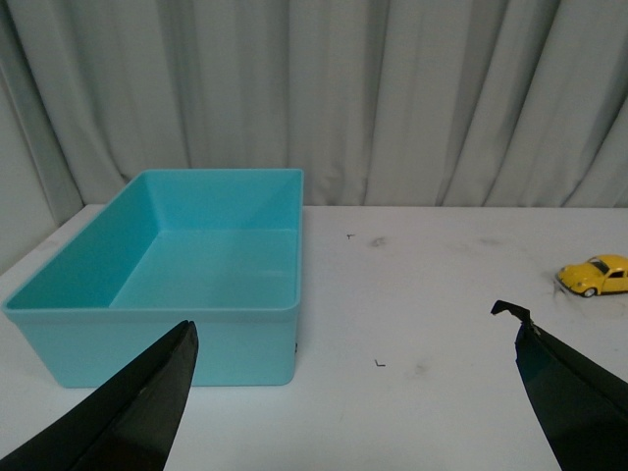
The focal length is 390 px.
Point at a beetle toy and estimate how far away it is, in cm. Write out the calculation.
Pixel: (595, 274)
Edge pixels: (591, 258), (595, 294)
Span in the image = √((595 - 591)² + (294 - 258)²) = 36 px
Real span ≈ 4.7 cm
Depth = focal length × real span / span in the image = 390 × 4.7 / 36 = 50.9 cm
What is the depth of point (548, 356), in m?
0.087
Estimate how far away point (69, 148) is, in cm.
62.6
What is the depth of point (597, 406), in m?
0.074
